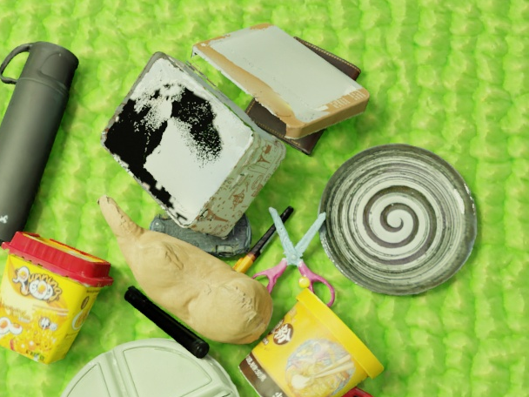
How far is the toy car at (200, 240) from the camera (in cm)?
92.5
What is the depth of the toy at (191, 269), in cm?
86.1
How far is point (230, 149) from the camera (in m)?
0.820
